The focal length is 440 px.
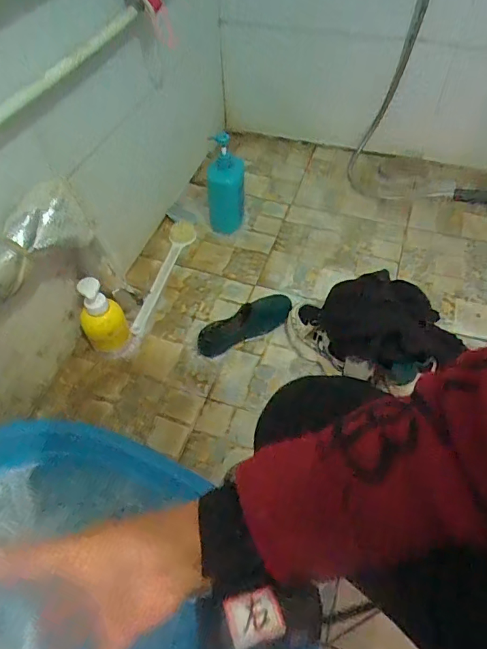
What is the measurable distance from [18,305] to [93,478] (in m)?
0.295

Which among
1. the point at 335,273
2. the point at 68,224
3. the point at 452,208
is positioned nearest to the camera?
the point at 68,224

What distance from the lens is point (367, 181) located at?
1413 mm

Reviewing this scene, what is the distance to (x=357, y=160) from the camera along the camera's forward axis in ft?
4.716

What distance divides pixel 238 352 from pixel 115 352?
261 mm

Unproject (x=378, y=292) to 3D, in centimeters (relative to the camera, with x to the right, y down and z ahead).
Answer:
(25.1, -5.9, 81.5)

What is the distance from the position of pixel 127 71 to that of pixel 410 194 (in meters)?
0.903

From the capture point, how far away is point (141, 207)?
1.240 meters

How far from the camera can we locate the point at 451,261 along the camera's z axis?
1161 mm

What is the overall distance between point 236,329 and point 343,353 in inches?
9.45

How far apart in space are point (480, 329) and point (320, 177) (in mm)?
687

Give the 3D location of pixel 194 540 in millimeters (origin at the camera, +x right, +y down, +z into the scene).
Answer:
(-29, 129, 261)

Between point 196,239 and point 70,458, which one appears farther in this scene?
point 196,239

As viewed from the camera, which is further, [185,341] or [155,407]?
[185,341]

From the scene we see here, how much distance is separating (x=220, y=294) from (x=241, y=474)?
79.6 cm

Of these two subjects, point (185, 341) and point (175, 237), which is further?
point (175, 237)

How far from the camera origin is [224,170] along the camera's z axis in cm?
106.1

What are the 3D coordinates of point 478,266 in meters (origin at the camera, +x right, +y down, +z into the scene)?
(0.623, -0.155, 1.159)

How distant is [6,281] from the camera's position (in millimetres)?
594

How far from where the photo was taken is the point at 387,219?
50.64 inches

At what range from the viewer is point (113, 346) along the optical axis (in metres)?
0.905

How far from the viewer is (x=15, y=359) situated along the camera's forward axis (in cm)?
76.4

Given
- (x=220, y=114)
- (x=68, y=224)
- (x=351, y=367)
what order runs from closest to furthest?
1. (x=68, y=224)
2. (x=351, y=367)
3. (x=220, y=114)
